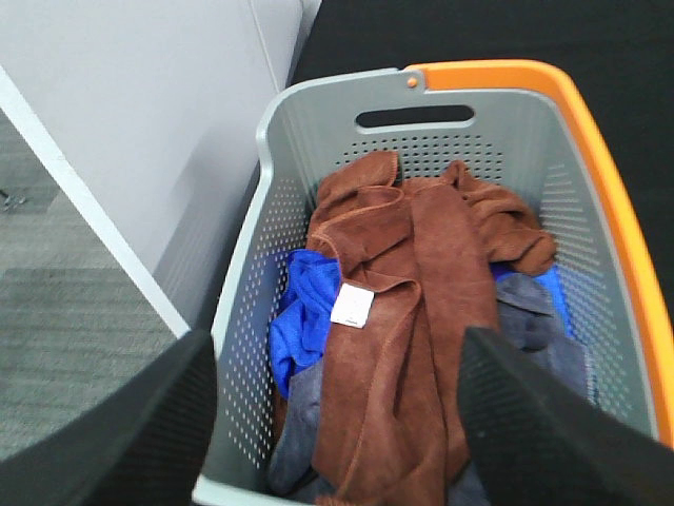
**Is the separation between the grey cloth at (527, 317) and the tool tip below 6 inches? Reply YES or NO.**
NO

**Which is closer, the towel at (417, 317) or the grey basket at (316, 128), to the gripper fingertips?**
The towel — that one's closer.

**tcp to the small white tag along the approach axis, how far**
The small white tag is 10.0 inches ahead.

